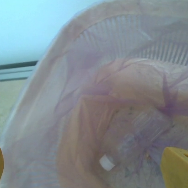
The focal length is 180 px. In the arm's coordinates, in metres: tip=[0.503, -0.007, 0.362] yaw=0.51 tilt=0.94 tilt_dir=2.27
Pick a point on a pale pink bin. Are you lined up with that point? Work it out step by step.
Pale pink bin: pixel (67, 32)
Where the gripper would land if lowered vertically: (120, 171)
Gap right in the image ≈ -0.028 m
Gap up in the image ≈ 0.134 m
Image right, in the arm's axes = (cos(yaw), sin(yaw)) = (cos(0.51), sin(0.51)) = (0.873, 0.488)
Image up, in the arm's axes = (-sin(yaw), cos(yaw)) = (-0.488, 0.873)
Move = gap right * image right + gap up * image up = -0.028 * (0.873, 0.488) + 0.134 * (-0.488, 0.873) = (-0.090, 0.103) m
Goal = tip + move = (0.503, -0.007) + (-0.090, 0.103) = (0.413, 0.096) m
Distance to move = sqrt((-0.090)^2 + 0.103^2) = 0.137 m
Lined up (within 0.02 m)? 0.137 >= 0.02, so no
